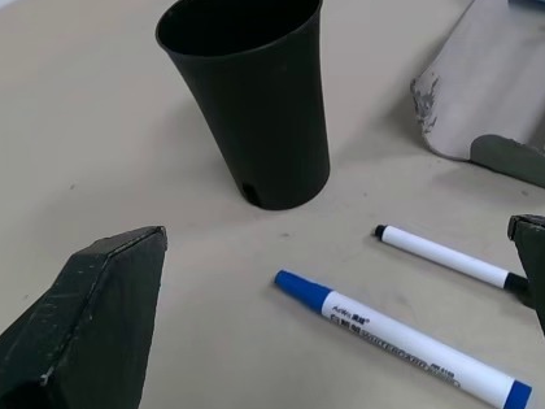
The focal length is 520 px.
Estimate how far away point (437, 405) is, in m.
0.199
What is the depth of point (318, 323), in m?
0.235
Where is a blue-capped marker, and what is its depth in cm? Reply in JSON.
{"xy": [496, 387], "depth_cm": 19.2}
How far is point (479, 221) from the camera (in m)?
0.259
